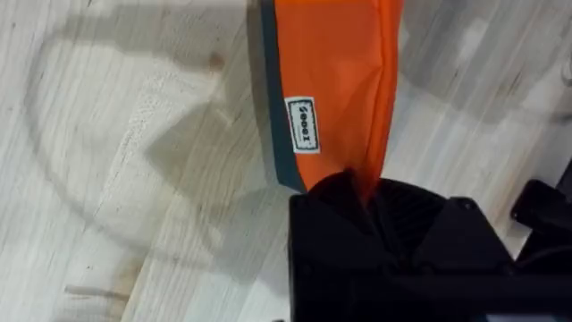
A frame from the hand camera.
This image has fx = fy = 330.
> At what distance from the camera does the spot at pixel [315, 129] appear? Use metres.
around 0.204 m
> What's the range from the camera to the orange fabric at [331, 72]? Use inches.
around 7.3 in
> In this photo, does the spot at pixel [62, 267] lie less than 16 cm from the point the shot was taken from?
nope
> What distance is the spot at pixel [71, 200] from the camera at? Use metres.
around 0.232 m
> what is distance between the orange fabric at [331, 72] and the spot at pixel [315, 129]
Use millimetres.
around 36 mm
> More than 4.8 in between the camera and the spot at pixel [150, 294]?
yep
